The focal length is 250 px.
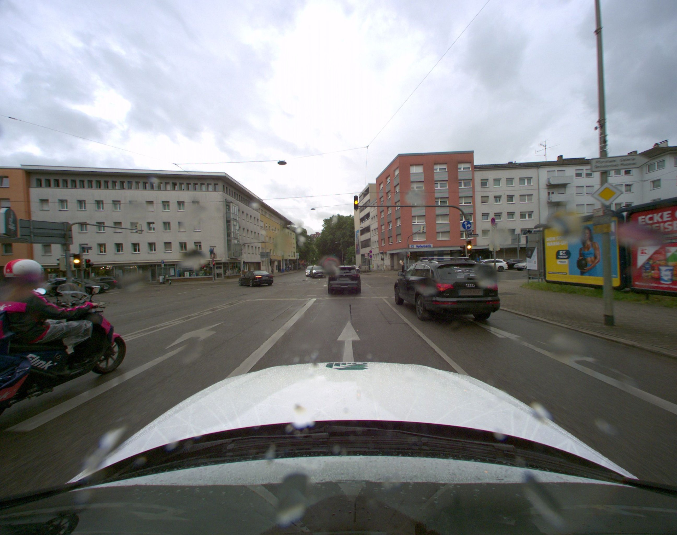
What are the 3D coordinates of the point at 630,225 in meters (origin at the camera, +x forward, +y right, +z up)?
(8.63, 9.79, 1.35)

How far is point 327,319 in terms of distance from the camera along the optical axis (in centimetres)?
745

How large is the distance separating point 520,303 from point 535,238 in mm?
7932

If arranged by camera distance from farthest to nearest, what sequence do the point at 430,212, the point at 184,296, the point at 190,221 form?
the point at 430,212, the point at 190,221, the point at 184,296

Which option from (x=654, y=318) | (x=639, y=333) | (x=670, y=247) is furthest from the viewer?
(x=670, y=247)

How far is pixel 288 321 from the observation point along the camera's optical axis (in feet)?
23.3

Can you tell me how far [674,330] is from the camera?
207 inches

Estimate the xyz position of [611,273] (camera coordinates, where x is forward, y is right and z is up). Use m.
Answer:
(9.41, 9.96, -0.27)

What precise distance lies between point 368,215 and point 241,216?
1164 inches

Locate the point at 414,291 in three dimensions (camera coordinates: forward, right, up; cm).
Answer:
(752, 211, -76)

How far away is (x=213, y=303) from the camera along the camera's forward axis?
11.5m

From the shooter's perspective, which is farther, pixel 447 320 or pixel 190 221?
pixel 190 221

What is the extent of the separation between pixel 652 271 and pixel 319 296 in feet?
40.2

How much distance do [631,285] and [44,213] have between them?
182 ft

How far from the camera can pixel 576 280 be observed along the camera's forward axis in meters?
10.9

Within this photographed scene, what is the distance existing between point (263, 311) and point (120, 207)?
3950cm

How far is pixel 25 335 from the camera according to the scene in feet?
8.67

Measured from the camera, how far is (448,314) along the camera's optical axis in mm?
6315

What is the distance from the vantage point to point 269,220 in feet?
203

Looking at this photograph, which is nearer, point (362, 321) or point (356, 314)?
point (362, 321)

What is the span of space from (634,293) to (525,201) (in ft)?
130

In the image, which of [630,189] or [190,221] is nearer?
[190,221]

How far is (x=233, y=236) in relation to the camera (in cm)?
3982
